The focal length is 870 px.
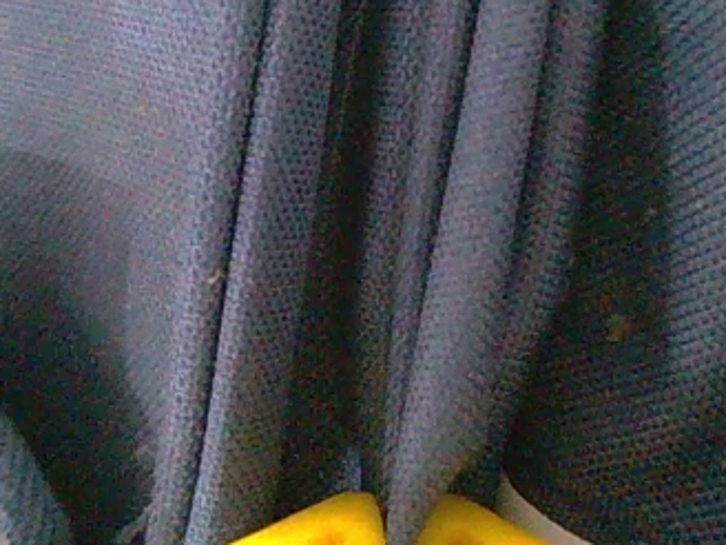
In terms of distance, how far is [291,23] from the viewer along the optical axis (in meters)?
0.073

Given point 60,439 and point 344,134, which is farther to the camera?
point 60,439

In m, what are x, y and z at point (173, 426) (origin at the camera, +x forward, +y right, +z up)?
(0.083, -0.018, -0.014)

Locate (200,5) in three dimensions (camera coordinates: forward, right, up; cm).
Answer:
(9.2, -1.7, 2.9)

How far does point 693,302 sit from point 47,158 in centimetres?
8.4

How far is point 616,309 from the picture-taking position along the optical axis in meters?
0.081

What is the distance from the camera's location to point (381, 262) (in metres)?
0.081

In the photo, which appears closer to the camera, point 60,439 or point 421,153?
point 421,153

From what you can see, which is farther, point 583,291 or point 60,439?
point 60,439

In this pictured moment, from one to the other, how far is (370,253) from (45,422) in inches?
2.56

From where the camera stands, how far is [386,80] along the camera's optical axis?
3.07 inches

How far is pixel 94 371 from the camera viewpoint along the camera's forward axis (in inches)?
4.55

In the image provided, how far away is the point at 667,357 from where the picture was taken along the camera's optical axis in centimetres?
7.7

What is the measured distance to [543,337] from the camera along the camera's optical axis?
0.276ft

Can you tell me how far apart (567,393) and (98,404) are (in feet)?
0.207

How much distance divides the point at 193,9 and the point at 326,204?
29 mm

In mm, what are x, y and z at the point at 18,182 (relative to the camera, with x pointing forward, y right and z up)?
(121, -48, 13)

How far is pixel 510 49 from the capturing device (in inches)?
2.75

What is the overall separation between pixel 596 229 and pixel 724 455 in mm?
23

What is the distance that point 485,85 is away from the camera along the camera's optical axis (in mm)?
71
